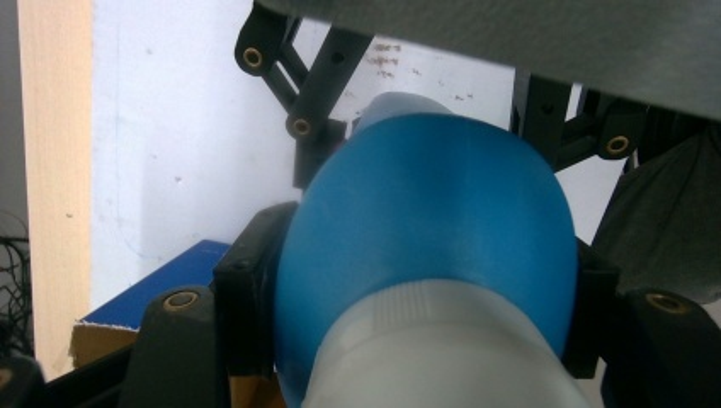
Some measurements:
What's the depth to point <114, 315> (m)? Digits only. 0.244
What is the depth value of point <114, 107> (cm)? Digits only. 35.7
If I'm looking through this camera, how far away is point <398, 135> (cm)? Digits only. 6.8
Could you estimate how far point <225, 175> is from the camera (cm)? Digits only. 36.7
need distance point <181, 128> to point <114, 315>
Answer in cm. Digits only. 18.7
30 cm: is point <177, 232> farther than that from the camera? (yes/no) yes
